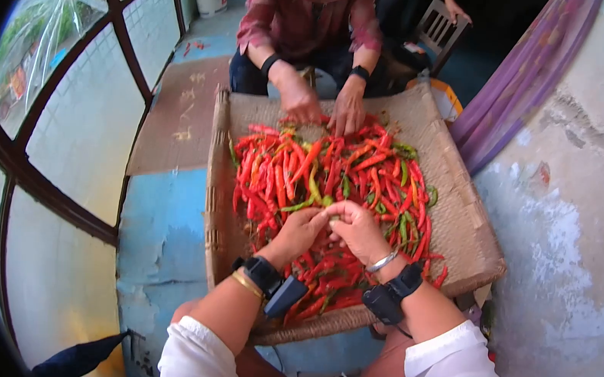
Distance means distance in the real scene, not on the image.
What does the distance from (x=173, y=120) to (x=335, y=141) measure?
901 millimetres

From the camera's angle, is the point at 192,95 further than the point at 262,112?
Yes

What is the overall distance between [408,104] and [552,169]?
49.5cm

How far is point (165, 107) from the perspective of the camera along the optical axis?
105.2cm

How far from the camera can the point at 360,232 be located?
1.095 ft

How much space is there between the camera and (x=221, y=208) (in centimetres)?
42.4

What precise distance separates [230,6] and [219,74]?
114.1 cm

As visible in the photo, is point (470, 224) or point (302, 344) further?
point (302, 344)

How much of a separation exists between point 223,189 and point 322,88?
0.866 metres

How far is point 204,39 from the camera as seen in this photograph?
138.3cm

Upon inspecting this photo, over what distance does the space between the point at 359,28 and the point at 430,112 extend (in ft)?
1.089

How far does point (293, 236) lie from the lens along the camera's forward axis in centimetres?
33.7

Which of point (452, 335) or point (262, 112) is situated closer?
point (452, 335)

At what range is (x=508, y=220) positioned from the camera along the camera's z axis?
1.737 ft

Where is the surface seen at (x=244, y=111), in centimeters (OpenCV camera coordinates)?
(-16.4, -21.0, 61.4)

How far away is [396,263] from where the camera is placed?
301 mm

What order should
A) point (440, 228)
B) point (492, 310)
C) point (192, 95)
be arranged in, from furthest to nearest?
1. point (192, 95)
2. point (492, 310)
3. point (440, 228)

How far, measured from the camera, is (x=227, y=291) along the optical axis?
277 millimetres

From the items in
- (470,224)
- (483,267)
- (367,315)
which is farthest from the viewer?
(470,224)

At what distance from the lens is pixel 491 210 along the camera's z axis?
1.994 feet

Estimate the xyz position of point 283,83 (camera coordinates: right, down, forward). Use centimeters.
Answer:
(-4.7, -23.3, 49.0)

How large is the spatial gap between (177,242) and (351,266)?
25.34 inches

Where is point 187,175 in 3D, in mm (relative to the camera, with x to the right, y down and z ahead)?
(-482, -49, 907)
